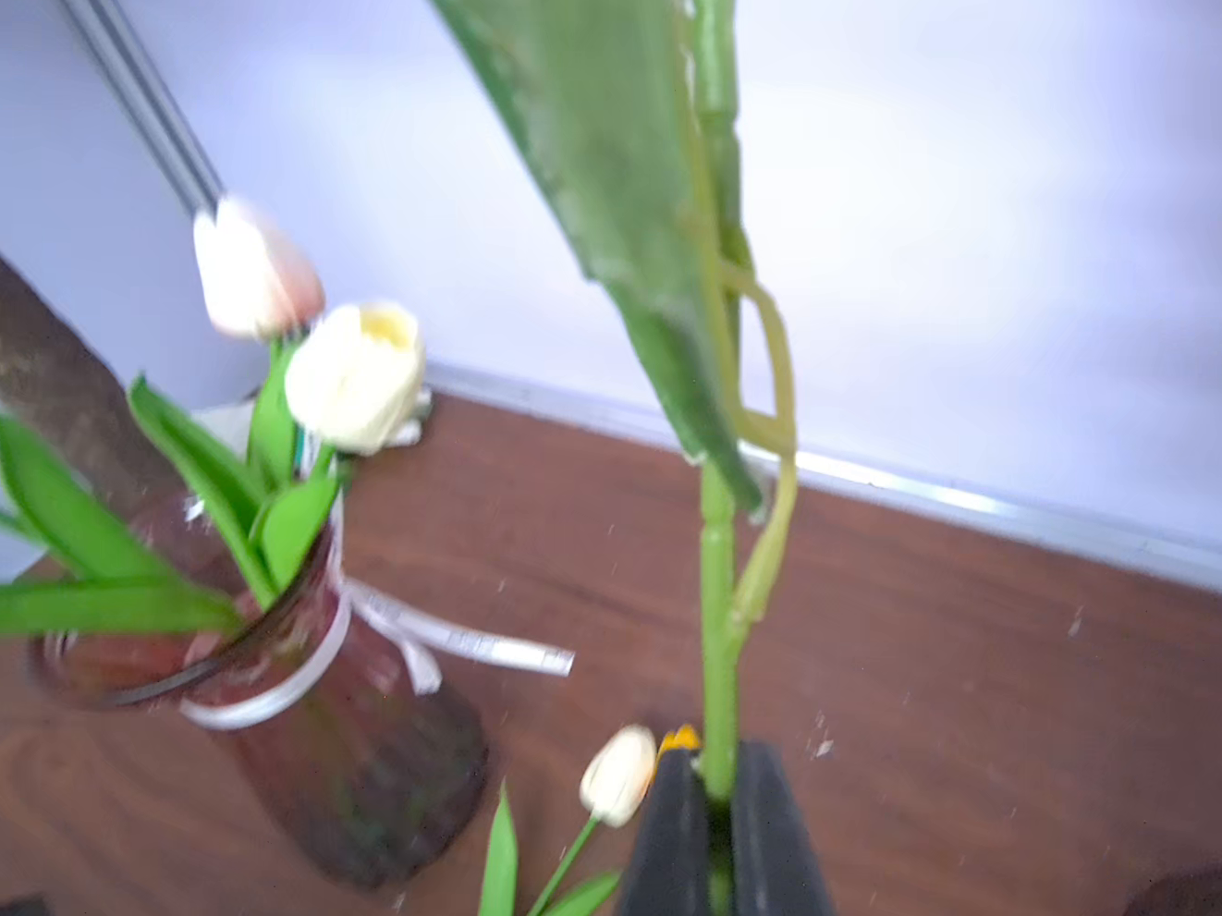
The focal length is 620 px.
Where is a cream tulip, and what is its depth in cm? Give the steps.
Location: (358, 360)
Edge pixels: (314, 434), (408, 311)
Size in the image = √((408 - 314)² + (434 - 311)²) = 155 px
Real size ≈ 4.8 cm
Distance = focal length · real size / size in the image = 620 · 4.8 / 155 = 19.2 cm
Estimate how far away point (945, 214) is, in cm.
37.3
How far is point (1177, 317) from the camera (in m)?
0.359
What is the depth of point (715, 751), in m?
0.086
